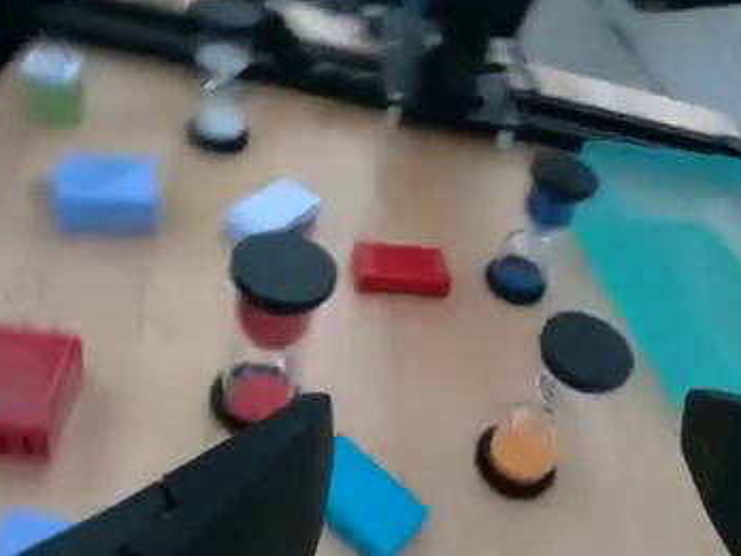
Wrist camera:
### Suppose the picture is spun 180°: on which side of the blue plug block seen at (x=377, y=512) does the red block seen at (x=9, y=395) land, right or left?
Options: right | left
right

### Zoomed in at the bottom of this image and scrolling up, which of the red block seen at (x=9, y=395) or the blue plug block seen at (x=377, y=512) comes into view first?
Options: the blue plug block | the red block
the blue plug block

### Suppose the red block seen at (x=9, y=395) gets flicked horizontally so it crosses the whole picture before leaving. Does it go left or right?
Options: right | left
right

